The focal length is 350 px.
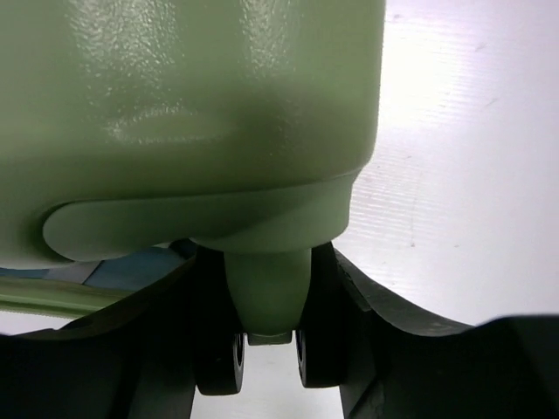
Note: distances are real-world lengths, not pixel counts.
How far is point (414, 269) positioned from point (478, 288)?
0.058 metres

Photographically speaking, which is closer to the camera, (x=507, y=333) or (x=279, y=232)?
(x=507, y=333)

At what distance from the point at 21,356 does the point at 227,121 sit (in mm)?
48

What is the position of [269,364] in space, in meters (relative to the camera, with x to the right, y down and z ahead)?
(-0.011, 0.136, 0.308)

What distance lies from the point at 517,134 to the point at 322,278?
0.244 metres

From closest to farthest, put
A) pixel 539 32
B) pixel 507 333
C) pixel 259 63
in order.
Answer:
pixel 507 333
pixel 259 63
pixel 539 32

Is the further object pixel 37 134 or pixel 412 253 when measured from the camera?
pixel 412 253

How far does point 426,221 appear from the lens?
27.8cm

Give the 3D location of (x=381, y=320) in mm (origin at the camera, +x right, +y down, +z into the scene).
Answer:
(21, 23, 73)

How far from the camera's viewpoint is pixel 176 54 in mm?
61

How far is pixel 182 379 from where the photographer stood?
0.339ft

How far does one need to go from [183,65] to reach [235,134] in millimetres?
15

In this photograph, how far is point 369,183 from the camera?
272 mm

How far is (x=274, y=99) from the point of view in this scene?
0.064 metres

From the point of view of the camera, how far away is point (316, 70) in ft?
0.207

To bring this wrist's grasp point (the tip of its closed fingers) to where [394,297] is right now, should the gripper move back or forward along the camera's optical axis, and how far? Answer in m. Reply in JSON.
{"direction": "back", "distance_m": 0.058}

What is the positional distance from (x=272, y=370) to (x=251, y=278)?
24.7cm

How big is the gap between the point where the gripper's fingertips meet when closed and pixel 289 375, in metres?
0.206

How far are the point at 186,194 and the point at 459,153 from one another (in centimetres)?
25.4

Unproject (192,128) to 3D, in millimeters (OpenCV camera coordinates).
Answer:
(-17, -16, 65)

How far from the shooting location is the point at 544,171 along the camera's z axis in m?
0.267

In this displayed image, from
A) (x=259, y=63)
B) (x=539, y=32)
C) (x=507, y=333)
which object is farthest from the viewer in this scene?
(x=539, y=32)

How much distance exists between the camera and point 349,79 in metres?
0.066

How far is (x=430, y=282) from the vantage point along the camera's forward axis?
288 mm

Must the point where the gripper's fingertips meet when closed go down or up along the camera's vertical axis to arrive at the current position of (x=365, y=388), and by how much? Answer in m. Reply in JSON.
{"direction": "down", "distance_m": 0.024}

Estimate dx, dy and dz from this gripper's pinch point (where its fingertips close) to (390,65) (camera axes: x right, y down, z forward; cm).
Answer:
(8.6, -12.8, 10.5)

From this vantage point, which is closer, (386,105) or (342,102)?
(342,102)
